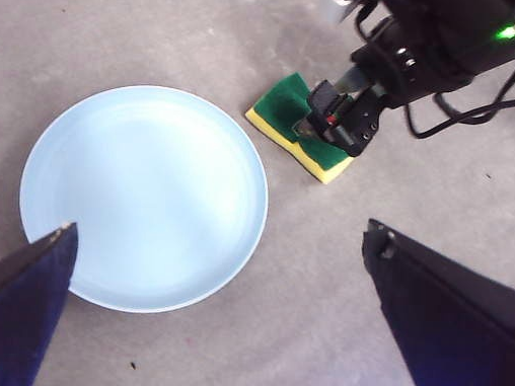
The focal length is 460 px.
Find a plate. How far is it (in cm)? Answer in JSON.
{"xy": [156, 173], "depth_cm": 41.3}
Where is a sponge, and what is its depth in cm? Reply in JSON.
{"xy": [282, 106], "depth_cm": 43.2}
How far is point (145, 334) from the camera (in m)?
0.35
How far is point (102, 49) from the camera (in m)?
0.48
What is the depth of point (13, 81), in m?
0.44
